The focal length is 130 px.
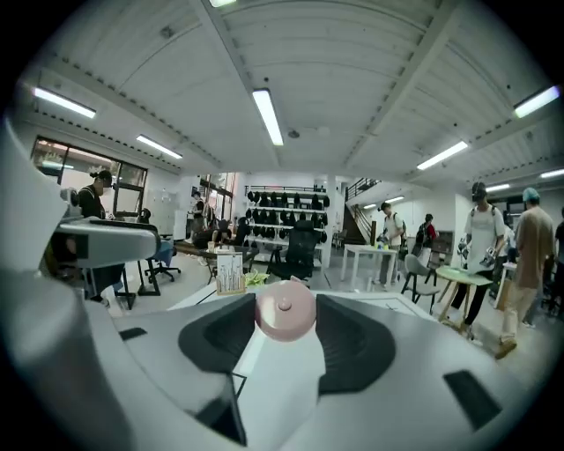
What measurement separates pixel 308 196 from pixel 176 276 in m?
3.18

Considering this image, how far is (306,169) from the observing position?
3.60 m

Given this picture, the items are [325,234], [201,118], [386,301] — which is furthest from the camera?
[325,234]

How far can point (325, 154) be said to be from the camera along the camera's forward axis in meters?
2.98

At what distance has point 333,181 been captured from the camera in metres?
3.48

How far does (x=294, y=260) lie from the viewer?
2.08 meters

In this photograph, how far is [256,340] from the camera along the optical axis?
0.784 ft

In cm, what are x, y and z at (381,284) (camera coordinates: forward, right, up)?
(222.2, 194.0, -111.9)

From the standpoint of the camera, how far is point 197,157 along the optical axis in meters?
3.16

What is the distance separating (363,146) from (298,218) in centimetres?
209.1

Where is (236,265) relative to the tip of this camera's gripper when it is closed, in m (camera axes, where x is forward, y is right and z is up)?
(0.346, -0.166, -0.077)

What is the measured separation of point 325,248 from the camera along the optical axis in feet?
10.76

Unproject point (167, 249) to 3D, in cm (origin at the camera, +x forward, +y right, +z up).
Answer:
(131.1, -143.3, -24.8)

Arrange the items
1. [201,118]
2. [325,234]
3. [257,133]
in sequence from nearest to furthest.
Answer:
[201,118]
[257,133]
[325,234]

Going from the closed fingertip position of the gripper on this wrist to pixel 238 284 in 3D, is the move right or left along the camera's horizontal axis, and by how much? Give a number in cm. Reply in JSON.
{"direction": "left", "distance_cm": 15.9}

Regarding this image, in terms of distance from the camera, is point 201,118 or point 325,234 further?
point 325,234

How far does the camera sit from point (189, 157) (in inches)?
122.72

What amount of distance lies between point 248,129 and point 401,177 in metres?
4.36

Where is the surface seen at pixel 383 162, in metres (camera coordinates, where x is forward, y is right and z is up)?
(2.772, 2.572, 1.745)

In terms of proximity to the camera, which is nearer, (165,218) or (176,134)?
(176,134)

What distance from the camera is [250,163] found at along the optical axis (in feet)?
12.24

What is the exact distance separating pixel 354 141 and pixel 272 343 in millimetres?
3234

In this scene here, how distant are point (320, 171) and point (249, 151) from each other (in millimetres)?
1999

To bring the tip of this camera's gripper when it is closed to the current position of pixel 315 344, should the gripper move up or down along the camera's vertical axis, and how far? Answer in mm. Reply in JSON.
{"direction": "down", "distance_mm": 203}

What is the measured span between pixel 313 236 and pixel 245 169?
313.8 cm

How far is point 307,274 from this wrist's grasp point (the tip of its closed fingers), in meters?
1.77

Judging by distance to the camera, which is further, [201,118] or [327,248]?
[327,248]
